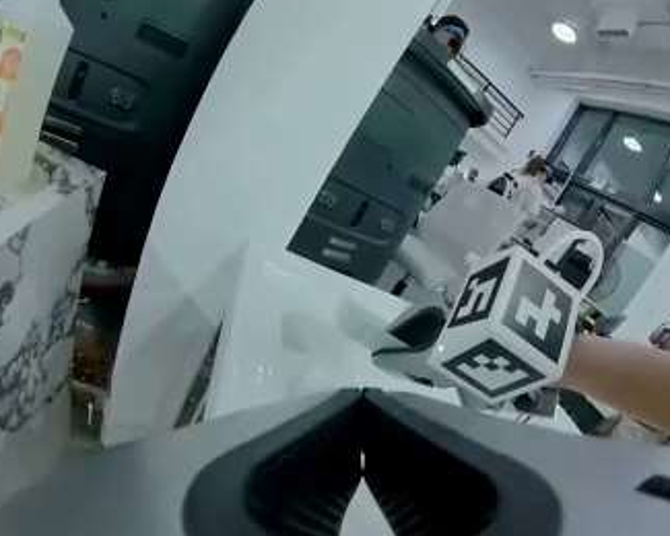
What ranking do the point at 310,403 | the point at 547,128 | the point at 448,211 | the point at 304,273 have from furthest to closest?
the point at 547,128
the point at 448,211
the point at 304,273
the point at 310,403

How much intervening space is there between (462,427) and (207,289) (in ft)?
1.69

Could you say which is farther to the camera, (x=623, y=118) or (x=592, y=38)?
(x=623, y=118)

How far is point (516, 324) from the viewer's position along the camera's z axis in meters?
0.17

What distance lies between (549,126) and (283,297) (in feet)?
25.46

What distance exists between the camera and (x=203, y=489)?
0.184 ft

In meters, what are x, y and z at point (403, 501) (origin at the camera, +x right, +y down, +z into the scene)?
(0.020, 0.074, 0.084)

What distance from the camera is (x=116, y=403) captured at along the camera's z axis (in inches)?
24.74

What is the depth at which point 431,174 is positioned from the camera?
0.90 m

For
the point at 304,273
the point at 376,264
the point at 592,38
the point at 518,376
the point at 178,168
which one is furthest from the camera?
the point at 592,38

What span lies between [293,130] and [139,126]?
1.557 ft

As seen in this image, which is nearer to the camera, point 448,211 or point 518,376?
point 518,376

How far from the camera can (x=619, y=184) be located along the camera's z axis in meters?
4.16

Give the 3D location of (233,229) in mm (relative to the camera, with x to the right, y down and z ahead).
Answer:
(-160, -59, 478)

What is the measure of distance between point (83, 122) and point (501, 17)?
712.1 cm

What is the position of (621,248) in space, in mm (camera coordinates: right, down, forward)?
(4555, -220, 3832)

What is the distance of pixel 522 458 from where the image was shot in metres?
0.06

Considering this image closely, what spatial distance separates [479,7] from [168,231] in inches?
276.81

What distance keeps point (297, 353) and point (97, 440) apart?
2.643 ft

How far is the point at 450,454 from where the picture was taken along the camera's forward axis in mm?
68

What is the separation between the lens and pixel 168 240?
18.30 inches

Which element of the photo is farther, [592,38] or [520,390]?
[592,38]

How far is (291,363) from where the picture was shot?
1.092ft
